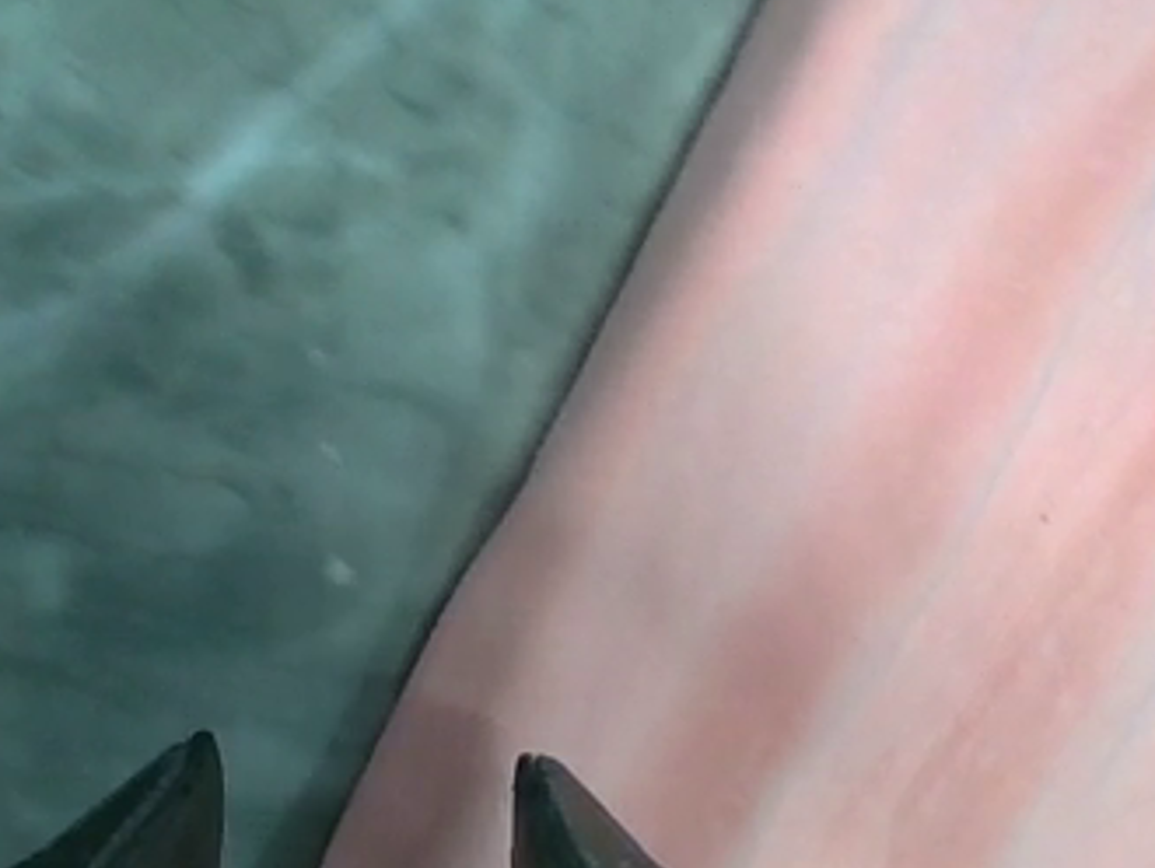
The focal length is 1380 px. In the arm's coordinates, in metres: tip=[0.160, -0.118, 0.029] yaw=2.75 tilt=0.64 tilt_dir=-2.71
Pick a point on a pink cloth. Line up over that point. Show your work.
Pink cloth: pixel (988, 474)
Spot straight below the gripper: (288, 692)
Offset right in the picture ≈ 0.103 m
Offset up in the picture ≈ 0.018 m
Picture right, in the arm's axes = (cos(yaw), sin(yaw)) = (cos(2.75), sin(2.75)) = (-0.924, 0.382)
Picture up, in the arm's axes = (-sin(yaw), cos(yaw)) = (-0.382, -0.924)
Move = offset right * picture right + offset up * picture up = 0.103 * (-0.924, 0.382) + 0.018 * (-0.382, -0.924) = (-0.102, 0.023) m
Target = tip + move = (0.160, -0.118) + (-0.102, 0.023) = (0.058, -0.095) m
Distance to move = sqrt((-0.102)^2 + 0.023^2) = 0.105 m
Lined up to begin with (within 0.02 m)? 0.105 >= 0.02, so no
